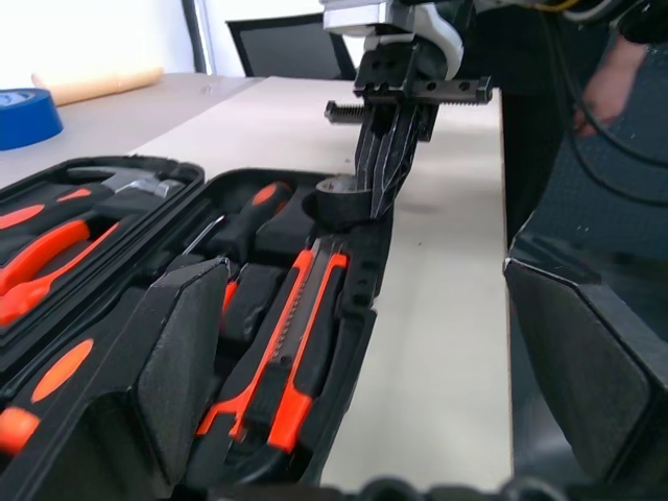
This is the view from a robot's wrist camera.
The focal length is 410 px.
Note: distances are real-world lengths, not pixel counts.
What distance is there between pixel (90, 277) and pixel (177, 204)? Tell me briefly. Straight line: 8.4 cm.
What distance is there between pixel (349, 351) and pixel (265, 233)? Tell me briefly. Straight line: 10.5 cm.
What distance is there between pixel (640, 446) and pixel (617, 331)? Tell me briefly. Straight line: 1.7 cm.
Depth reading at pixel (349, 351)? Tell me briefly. Approximately 17.6 cm.
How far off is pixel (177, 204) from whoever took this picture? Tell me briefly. Roughly 27.7 cm.
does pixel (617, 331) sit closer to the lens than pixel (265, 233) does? Yes.
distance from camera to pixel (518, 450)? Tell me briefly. It's about 16.1 cm away.
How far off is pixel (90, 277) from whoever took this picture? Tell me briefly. Close to 20.9 cm.
